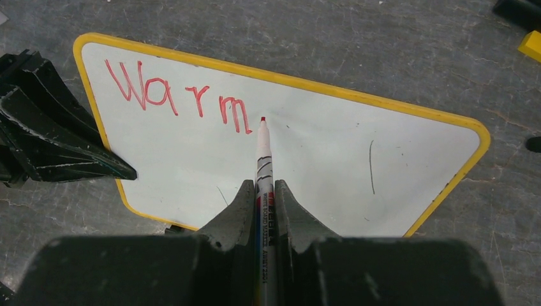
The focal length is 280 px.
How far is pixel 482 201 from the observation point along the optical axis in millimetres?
338

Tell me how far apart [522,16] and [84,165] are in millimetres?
547

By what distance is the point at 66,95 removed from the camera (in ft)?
0.785

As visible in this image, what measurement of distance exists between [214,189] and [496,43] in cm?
41.2

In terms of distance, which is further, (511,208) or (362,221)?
(511,208)

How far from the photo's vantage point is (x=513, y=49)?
363 mm

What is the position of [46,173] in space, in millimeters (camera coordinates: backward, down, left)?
(-251, 18, 205)

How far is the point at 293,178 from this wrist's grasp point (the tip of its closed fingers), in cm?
9.1

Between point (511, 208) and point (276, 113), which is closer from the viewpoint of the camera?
point (276, 113)

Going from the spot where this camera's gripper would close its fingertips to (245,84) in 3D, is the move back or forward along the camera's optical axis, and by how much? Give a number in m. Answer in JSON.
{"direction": "forward", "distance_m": 0.040}

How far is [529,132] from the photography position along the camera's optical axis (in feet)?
1.142

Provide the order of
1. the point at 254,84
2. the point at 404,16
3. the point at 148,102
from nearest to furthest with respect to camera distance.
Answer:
the point at 254,84 → the point at 148,102 → the point at 404,16

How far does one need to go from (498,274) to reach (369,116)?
30.2 centimetres

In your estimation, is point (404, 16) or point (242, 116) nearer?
point (242, 116)

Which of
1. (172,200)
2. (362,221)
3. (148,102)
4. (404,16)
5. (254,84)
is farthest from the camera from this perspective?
(404,16)

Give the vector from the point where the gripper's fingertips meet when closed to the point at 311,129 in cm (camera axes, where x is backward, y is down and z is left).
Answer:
(-5.3, -3.5, -3.2)

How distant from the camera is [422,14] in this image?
1.220ft

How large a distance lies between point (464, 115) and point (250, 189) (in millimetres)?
353

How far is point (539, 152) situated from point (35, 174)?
55.9 centimetres

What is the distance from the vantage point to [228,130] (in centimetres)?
21.8

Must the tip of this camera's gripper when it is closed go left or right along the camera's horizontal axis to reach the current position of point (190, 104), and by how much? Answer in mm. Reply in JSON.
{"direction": "left", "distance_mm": 59}

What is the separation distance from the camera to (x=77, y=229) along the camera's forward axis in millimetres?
346

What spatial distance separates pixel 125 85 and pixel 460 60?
40.1 centimetres

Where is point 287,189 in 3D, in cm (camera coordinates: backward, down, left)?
(-12.5, 1.6, -0.8)

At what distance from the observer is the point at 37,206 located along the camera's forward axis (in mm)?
350

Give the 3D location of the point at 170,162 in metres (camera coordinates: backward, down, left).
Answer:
(-0.257, 0.007, 0.092)

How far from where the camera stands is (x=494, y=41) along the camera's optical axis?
0.365 metres
